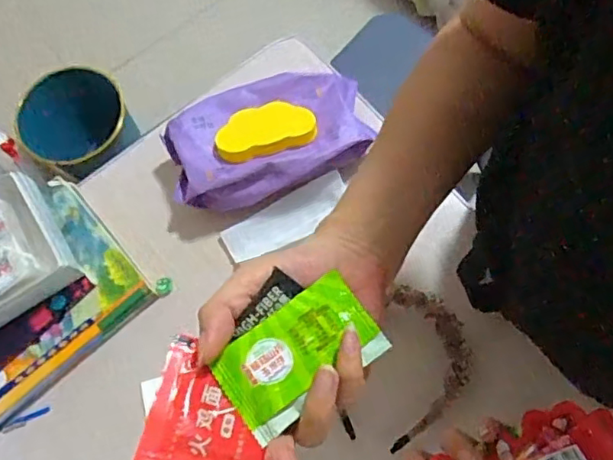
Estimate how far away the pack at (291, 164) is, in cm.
65.3
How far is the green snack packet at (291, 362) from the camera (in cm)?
30.3
